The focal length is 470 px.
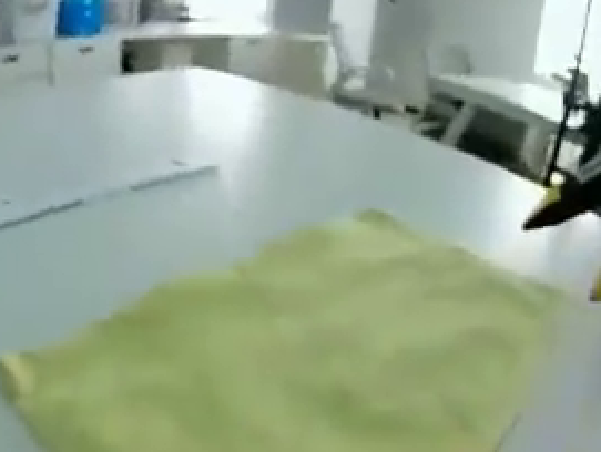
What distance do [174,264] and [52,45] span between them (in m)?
2.148

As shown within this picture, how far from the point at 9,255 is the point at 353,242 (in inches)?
10.85

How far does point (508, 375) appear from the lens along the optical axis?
0.906ft

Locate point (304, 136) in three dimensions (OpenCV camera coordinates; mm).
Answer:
(9, -133, 691)

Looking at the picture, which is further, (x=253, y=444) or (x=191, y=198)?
(x=191, y=198)

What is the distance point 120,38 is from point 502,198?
2225 millimetres

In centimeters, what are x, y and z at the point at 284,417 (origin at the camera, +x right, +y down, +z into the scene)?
(-0.6, 9.4, 21.9)

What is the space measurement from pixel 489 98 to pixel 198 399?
2198 millimetres

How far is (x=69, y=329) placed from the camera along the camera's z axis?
0.816 ft

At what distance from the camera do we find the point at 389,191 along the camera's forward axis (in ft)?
1.759

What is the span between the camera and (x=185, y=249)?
1.157 feet

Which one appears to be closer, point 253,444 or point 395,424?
point 253,444

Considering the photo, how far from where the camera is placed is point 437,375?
0.267 meters

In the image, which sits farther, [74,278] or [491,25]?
[491,25]

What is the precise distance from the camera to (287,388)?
23.8 cm

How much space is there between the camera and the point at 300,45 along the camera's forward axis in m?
3.263

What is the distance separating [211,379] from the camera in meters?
0.232

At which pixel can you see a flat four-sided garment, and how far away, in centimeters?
(284, 408), 22.4 centimeters
